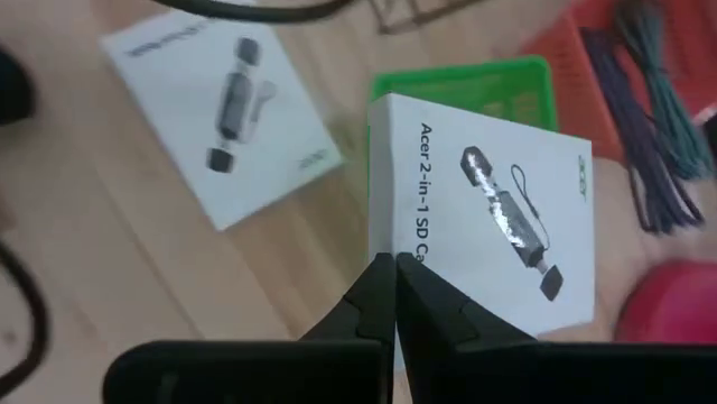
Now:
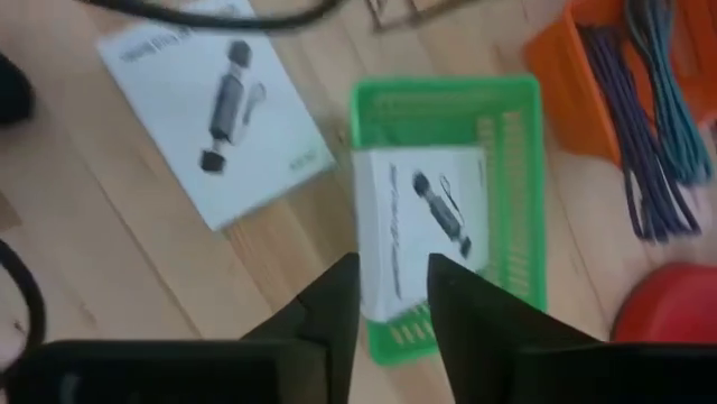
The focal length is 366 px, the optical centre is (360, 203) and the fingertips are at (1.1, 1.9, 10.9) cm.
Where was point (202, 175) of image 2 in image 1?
[209, 174]
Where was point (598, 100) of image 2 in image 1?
[601, 97]
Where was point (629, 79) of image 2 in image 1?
[625, 80]
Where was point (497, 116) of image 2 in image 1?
[509, 100]
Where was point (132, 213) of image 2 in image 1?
[136, 214]
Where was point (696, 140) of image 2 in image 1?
[694, 136]
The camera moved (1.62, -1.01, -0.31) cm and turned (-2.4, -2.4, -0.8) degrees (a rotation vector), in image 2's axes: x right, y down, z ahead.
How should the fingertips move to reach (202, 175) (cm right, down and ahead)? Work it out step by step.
In image 1: (209, 174)
Lens distortion: small
With the camera's turn undone = (209, 174) rotated by (2.4, 2.4, 0.8) degrees = (227, 157)
Disparity in x = 227 − 202 = 25 px
Pixels from centre = 227 − 360 = -133 px
Depth = (focal length × move right − pixels from centre × move ahead) ÷ disparity = (366 × 1.62 − (-133) × (-0.31)) ÷ 25 = (592.92 − 41.23) ÷ 25 = 551.69 ÷ 25 = 22.1 cm
Right of the camera = (x − centre x) × depth ÷ focal length = (202 − 360) × 22.1 ÷ 366 = -9.5 cm
Down from the camera = (y − centre y) × depth ÷ focal length = (175 − 203) × 22.1 ÷ 366 = -1.7 cm
Offset = (right, down, depth) − fingertips = (-9.5, -1.7, 22.1) − (1.1, 1.9, 10.9) = (-10.6, -3.6, 11.2) cm
Is that point where the fingertips would close? no
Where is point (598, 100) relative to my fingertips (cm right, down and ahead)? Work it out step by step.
In image 1: (601, 97)
Lens distortion: small
With the camera's turn undone = (601, 97) rotated by (2.4, 2.4, 0.8) degrees = (629, 80)
Disparity in x = 629 − 598 = 31 px
Pixels from centre = 629 − 360 = 269 px
Depth = (focal length × move right − pixels from centre × move ahead) ÷ disparity = (366 × 1.62 − 269 × (-0.31)) ÷ 31 = (592.92 − (-83.39)) ÷ 31 = 676.31 ÷ 31 = 21.8 cm
Right of the camera ≈ 14.4 cm
Down from the camera ≈ -6.2 cm
Offset = (right, down, depth) − fingertips = (14.4, -6.2, 21.8) − (1.1, 1.9, 10.9) = (13.3, -8.1, 10.9) cm
Is that point where the fingertips would close? no
